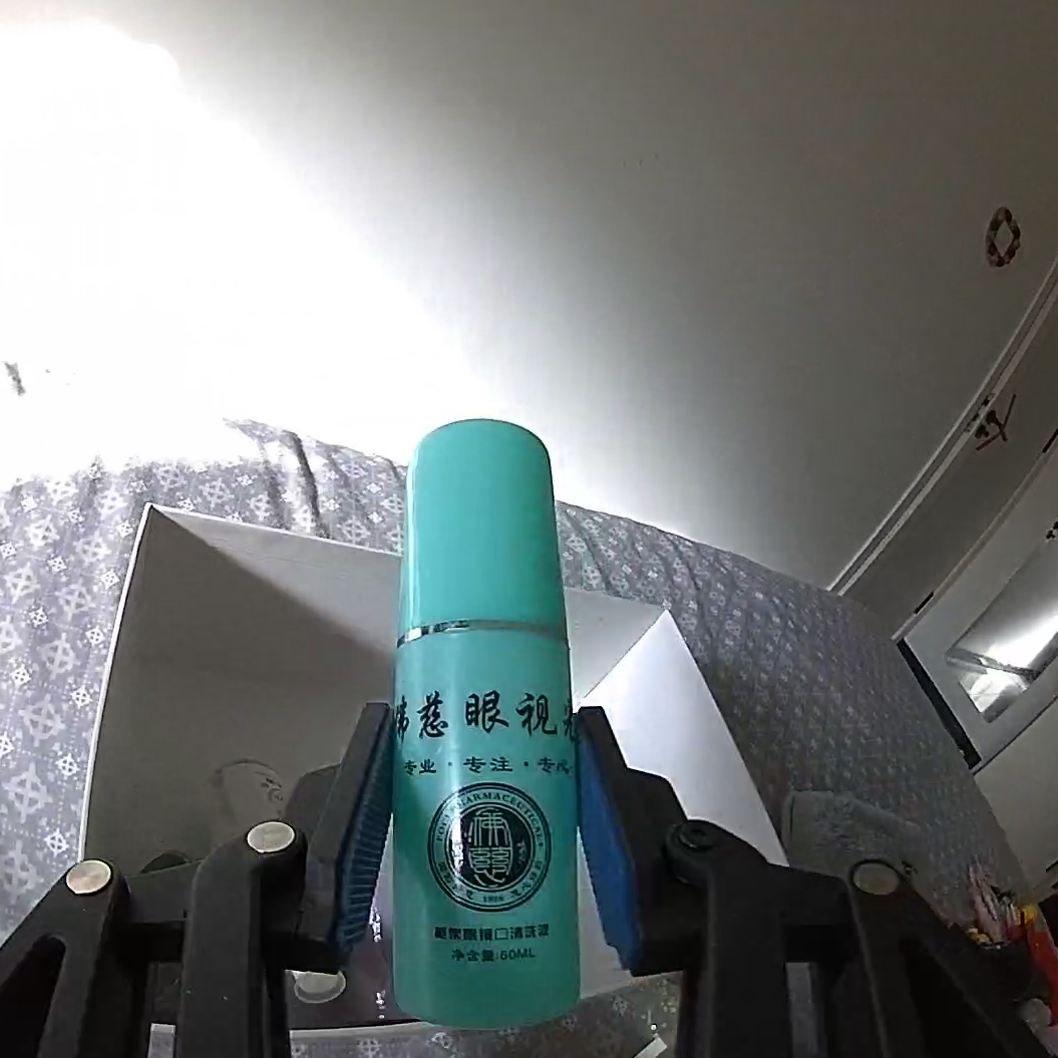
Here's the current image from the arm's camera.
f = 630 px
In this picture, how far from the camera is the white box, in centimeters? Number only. 31.3
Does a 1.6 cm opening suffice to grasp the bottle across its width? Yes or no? no
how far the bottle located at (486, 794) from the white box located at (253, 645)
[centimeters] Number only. 24.4
